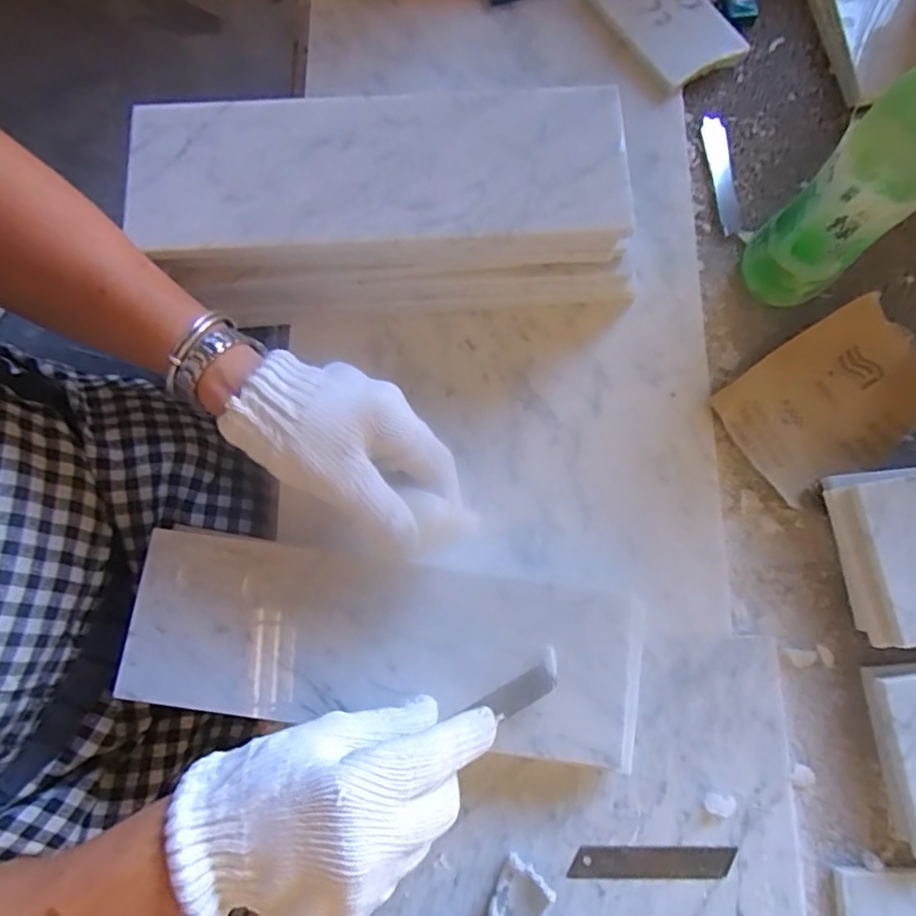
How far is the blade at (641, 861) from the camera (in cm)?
35.8
